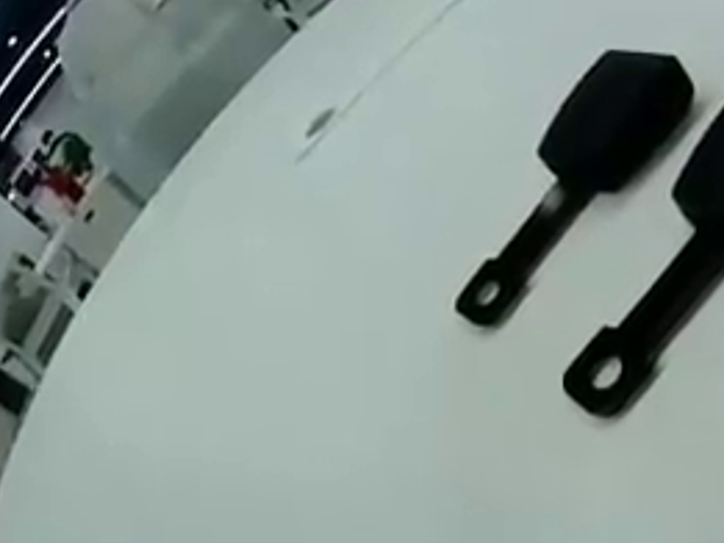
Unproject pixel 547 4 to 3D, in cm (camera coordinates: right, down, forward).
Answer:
(13.8, -22.2, 43.2)

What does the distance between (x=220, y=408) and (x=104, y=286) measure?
0.669 metres

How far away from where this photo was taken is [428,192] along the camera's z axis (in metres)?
0.364

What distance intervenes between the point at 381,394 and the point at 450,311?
0.175 ft

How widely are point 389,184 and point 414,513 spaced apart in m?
0.238

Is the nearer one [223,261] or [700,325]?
[700,325]

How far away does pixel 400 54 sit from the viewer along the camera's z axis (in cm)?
57.5

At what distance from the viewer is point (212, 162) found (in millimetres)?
856

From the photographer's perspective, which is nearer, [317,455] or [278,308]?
[317,455]

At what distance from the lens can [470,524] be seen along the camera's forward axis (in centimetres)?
20.6

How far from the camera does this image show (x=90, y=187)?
208.1 centimetres

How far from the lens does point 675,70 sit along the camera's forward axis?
0.774 feet

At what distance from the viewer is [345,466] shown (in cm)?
27.5

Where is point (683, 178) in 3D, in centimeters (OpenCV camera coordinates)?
(12.1, -3.7, 19.9)

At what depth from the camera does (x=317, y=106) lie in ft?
2.134

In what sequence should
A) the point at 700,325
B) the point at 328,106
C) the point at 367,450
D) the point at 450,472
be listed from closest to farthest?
1. the point at 700,325
2. the point at 450,472
3. the point at 367,450
4. the point at 328,106

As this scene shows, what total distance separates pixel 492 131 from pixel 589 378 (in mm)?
203

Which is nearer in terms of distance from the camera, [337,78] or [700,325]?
[700,325]

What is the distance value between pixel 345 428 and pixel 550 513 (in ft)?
0.422

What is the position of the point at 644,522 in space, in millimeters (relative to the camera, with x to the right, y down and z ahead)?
(84, 81, 158)

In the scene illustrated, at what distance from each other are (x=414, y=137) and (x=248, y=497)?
0.886 feet

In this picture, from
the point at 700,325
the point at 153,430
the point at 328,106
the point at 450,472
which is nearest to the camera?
the point at 700,325

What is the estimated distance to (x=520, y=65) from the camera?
39.2 cm
